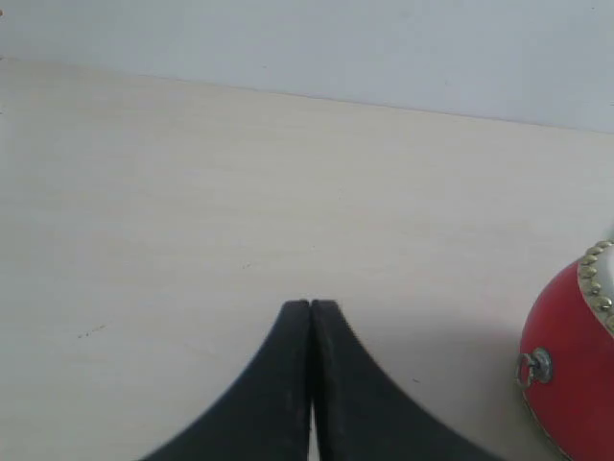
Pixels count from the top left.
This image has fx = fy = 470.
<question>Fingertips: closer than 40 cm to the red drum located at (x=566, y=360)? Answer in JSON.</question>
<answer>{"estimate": true}</answer>
